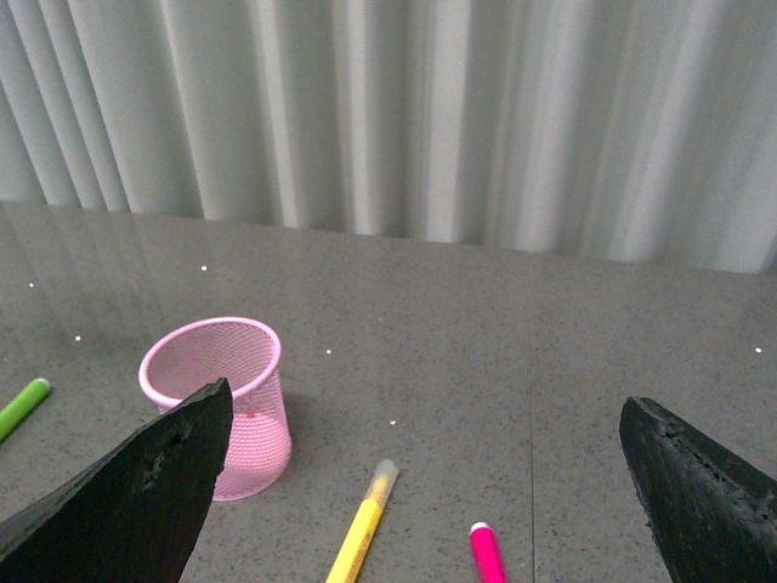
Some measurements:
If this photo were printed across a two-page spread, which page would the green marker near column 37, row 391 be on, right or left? left
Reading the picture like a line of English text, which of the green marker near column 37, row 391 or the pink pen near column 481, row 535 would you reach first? the green marker
